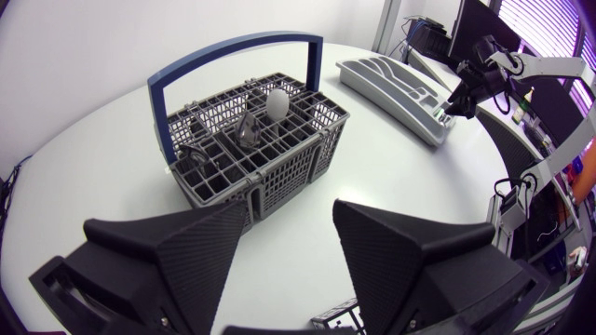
- range to the handle at x=231, y=45: 0.161m.
- measured depth of point x=461, y=119: 0.568m.
- point x=457, y=92 vs point x=399, y=300 farther: Point x=457, y=92.
- nearest to cam (point x=384, y=61|point x=194, y=120): Point x=194, y=120.
- spatial distance the handle at x=231, y=45 to point x=217, y=257: 0.162m.
- depth to point x=217, y=257: 0.071m.
